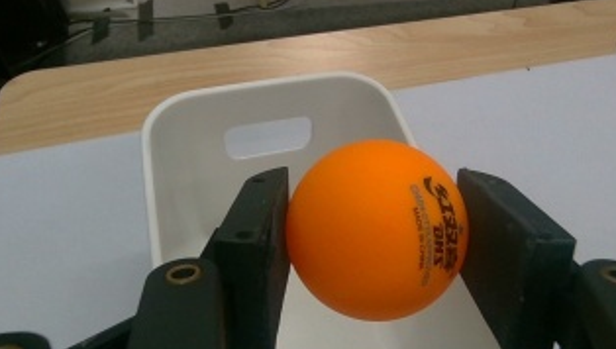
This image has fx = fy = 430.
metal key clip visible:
no
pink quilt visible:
no
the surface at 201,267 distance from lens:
73 millimeters
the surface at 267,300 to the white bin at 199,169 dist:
134 millimeters
